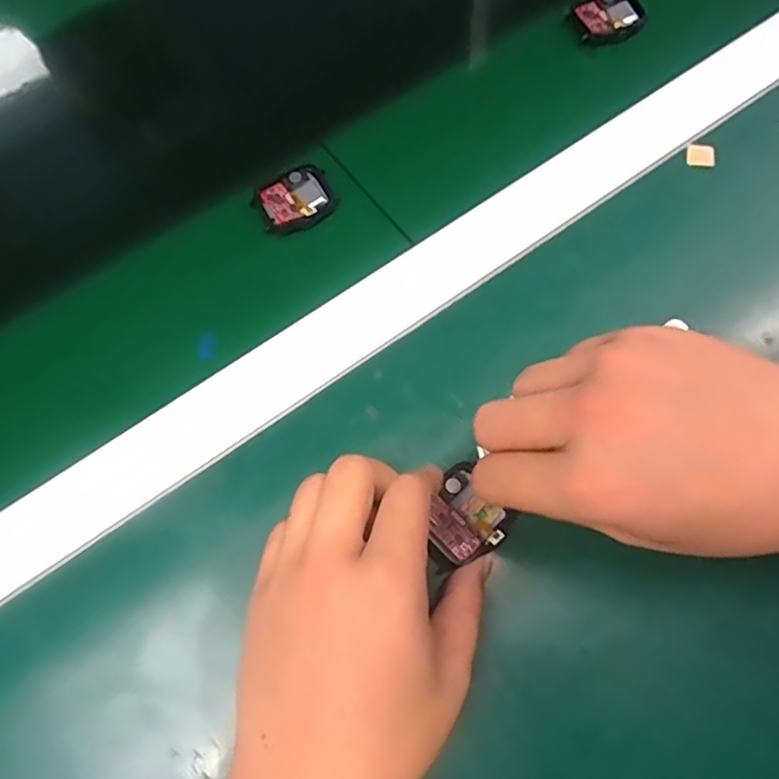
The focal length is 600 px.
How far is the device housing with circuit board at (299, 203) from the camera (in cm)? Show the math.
Edge pixels: (263, 219), (329, 184)
Actual span ≈ 4.5 cm
Apparent span = √((329 - 263)² + (219 - 184)²) = 75 px
Distance from the camera = focal length · actual span / apparent span = 600 · 4.5 / 75 = 36.0 cm
